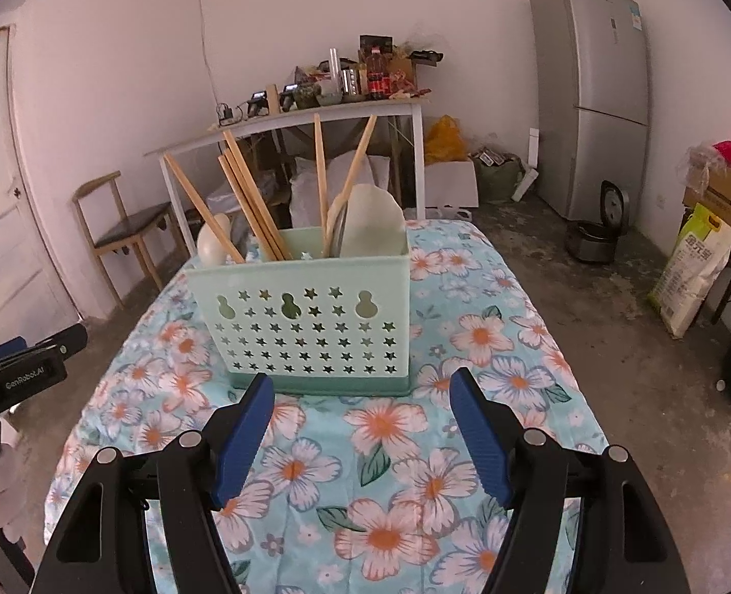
[request] depth of the spot at (470, 166)
Measure in centimeters. Leave out the unit.
[reply] 174.7
[request] Under 20 centimetres from the camera, the spot at (168, 335)? (yes/no)
[reply] No
[request] depth from camera for the spot at (475, 416)
Measure in centimeters. Leave out the unit.
[reply] 8.9
[request] From this vantage point, how far off is the spot at (574, 172)? Measure in centimeters. Leave out the unit.
[reply] 149.5
[request] Of the spot at (377, 31) and the spot at (94, 367), which is a longer way from the camera?
[reply] spot at (377, 31)
[request] Distance from the spot at (486, 283) to the spot at (168, 335)? Measure in centimeters. Leave out the unit.
[reply] 43.6
[request] From this vantage point, how far off is the spot at (486, 283)? Measure in centimeters. Leave out the unit.
[reply] 40.2
